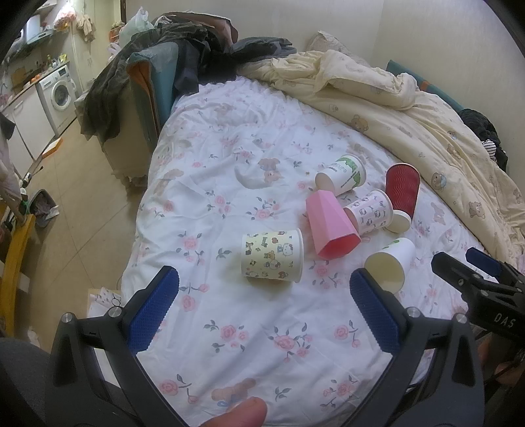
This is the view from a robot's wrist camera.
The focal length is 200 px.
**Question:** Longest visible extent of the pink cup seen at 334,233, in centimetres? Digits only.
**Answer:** 10.6

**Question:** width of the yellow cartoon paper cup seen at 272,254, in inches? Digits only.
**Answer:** 2.8

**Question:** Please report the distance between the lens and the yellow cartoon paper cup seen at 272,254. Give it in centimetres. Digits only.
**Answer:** 22.4

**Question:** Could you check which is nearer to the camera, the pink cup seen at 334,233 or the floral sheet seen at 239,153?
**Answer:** pink cup

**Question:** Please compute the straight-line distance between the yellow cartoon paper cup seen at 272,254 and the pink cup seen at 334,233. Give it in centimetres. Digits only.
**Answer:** 9.0

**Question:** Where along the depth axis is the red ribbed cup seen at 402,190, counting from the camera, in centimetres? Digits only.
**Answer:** 32.5

